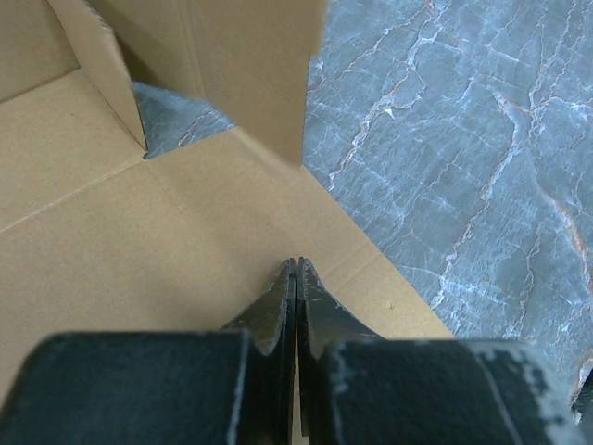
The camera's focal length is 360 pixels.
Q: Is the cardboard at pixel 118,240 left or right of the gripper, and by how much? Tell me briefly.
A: 7 centimeters left, approximately.
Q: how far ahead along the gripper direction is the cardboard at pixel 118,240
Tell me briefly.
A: 1 centimeter along the approach axis.
